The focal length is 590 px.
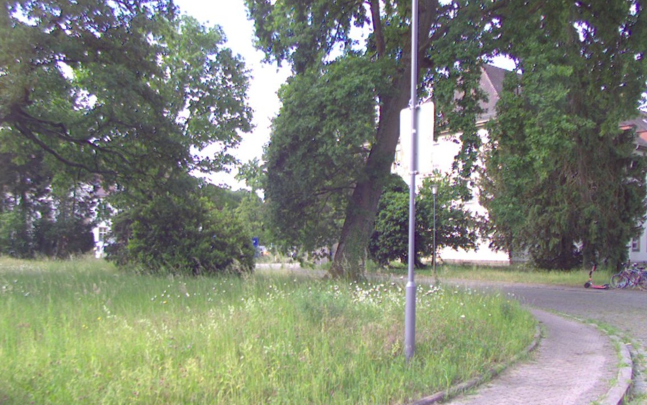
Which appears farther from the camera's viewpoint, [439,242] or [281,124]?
[439,242]

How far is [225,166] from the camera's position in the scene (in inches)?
1568

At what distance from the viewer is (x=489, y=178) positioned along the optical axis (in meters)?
37.1

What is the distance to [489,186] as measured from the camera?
3690cm

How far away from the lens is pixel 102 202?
137 ft

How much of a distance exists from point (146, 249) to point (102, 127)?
510cm

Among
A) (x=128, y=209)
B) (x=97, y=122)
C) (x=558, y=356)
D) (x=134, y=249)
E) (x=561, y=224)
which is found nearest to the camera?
(x=558, y=356)

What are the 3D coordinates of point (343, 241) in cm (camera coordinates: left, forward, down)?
(-69, 2090, 131)

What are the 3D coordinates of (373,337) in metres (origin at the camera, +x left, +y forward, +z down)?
(-0.55, 6.54, 1.44)

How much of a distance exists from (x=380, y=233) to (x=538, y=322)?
28180 mm

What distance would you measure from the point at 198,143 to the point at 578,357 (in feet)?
134

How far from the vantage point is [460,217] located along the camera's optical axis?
40223mm

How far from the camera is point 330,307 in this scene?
24.6ft

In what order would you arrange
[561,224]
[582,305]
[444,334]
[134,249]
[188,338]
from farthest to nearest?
[561,224], [134,249], [582,305], [444,334], [188,338]

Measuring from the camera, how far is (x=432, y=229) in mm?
43018

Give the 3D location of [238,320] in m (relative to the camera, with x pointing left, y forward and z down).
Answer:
(1.00, 6.83, 1.32)

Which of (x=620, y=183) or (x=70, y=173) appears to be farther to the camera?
(x=620, y=183)

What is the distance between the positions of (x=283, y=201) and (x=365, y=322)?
13.7 metres

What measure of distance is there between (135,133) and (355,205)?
28.1ft

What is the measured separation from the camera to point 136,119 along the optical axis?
824 inches

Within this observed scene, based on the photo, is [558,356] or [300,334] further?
[558,356]

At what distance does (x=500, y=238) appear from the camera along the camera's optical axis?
122 ft

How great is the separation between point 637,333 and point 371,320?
755cm
